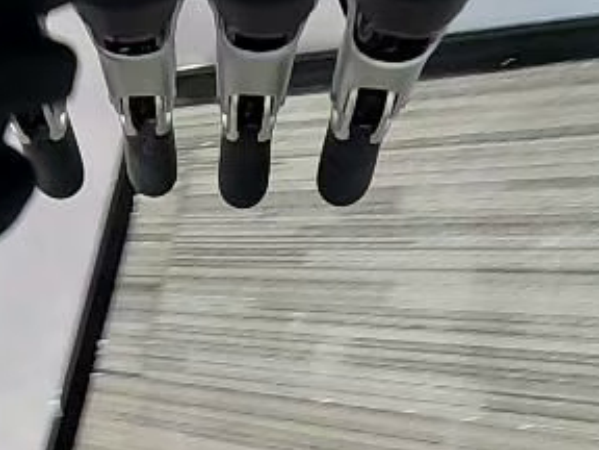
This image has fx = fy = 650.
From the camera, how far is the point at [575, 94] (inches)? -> Close to 27.7 inches.
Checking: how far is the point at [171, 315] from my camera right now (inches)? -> It's 30.9 inches away.
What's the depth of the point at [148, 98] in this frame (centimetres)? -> About 15.6 centimetres from the camera.
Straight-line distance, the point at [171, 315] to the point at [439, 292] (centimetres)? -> About 31.6 centimetres.
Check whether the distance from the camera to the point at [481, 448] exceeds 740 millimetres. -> no
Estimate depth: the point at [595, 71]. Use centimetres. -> Somewhere near 70.6 centimetres.
